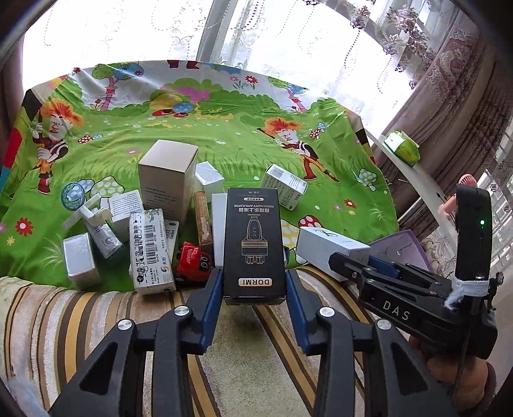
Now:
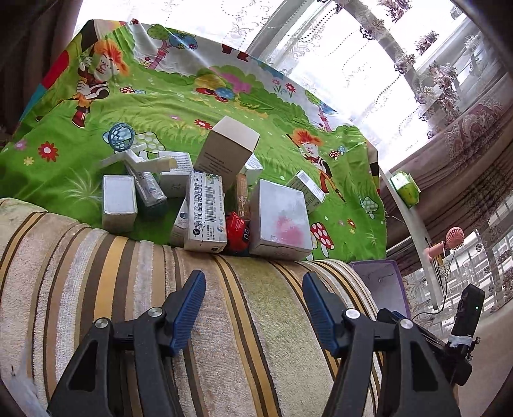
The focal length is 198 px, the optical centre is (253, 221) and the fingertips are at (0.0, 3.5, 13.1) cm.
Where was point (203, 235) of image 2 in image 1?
[147, 281]
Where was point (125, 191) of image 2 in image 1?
[82, 250]
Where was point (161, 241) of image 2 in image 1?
[127, 287]
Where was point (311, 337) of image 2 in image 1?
[281, 376]
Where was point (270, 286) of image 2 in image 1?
[228, 322]
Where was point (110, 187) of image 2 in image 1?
[69, 250]
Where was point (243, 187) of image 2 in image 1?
[202, 206]
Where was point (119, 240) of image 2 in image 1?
[83, 299]
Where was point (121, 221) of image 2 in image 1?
[87, 278]
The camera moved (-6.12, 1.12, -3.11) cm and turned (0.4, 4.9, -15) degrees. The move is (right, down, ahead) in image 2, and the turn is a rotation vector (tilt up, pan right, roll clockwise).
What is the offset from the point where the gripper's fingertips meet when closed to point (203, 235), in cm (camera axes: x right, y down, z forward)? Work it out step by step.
Match in image 1: (147, 281)
Lens distortion: too large to triangulate
Estimated depth ≈ 15.4 cm
Right of the camera = (x - centre x) × depth / focal length = (203 - 253) × 15.4 / 198 = -3.9 cm
Down from the camera = (y - centre y) × depth / focal length = (235 - 221) × 15.4 / 198 = 1.1 cm
Offset = (right, down, depth) - fingertips = (-3.9, 1.1, 15.4) - (0.0, 3.5, 13.1) = (-3.9, -2.4, 2.3) cm
Between the fingers? no
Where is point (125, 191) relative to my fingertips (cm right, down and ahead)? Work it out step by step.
Match in image 1: (82, 250)
Lens distortion: too large to triangulate
Estimated depth ≈ 15.4 cm
Right of the camera ≈ -11.8 cm
Down from the camera ≈ -2.8 cm
Offset = (right, down, depth) - fingertips = (-11.8, -2.8, 15.4) - (0.0, 3.5, 13.1) = (-11.8, -6.3, 2.3) cm
Between the fingers? no
